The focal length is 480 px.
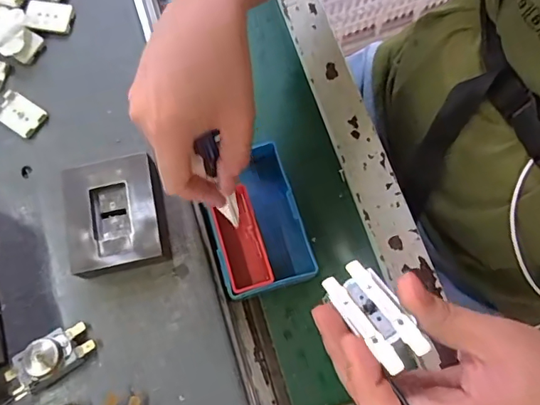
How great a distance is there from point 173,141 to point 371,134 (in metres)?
0.202

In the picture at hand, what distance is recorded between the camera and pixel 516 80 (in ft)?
1.149

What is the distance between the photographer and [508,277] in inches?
17.38

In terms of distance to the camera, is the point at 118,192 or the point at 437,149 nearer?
the point at 118,192

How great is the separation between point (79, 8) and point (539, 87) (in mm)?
374

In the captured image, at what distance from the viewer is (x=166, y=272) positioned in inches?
14.16

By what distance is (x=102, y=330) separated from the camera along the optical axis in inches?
13.73

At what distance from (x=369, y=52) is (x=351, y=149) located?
0.689 feet

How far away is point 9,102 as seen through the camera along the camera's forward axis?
15.60 inches

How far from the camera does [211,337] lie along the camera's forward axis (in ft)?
1.150

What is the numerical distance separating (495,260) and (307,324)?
19.2 centimetres

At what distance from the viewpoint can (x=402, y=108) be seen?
0.461m

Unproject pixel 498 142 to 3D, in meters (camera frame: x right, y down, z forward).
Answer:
(0.176, -0.046, 0.373)

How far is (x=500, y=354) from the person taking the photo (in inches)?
9.05

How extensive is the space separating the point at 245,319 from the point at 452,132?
0.222 meters

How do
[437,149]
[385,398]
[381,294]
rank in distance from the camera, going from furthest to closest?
1. [437,149]
2. [381,294]
3. [385,398]

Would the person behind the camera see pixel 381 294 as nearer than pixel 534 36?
Yes

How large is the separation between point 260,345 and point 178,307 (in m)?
0.072

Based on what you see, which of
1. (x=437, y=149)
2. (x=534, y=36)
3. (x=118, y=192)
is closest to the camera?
(x=534, y=36)

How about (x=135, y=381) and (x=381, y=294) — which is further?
(x=135, y=381)

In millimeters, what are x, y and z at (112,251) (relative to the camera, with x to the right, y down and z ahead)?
(-111, 35, 342)

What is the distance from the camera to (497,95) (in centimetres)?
36.5

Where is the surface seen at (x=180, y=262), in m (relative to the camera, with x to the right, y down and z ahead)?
(-0.067, 0.045, 0.362)
